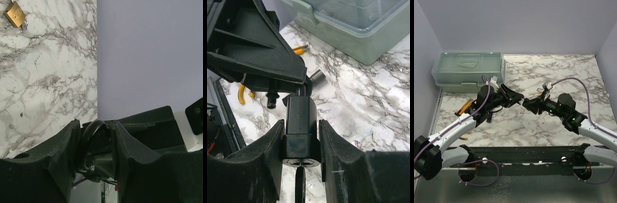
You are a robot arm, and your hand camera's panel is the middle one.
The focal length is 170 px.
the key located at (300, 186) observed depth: 112 millimeters
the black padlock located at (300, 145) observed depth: 110 millimeters
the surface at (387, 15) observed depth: 310 millimeters
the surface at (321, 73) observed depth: 414 millimeters
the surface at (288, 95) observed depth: 427 millimeters
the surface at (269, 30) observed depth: 142 millimeters
